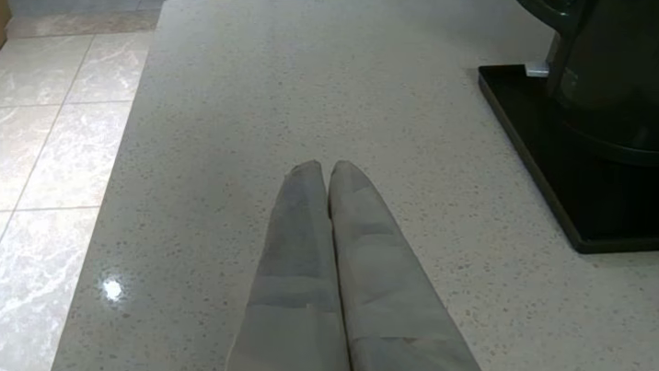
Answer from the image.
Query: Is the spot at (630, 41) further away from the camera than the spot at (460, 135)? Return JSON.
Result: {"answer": false}
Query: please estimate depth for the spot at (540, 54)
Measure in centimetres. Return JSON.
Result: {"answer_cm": 68.1}
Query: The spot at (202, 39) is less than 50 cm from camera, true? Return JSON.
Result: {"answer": false}
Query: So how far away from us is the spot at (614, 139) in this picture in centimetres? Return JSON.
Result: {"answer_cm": 51.5}
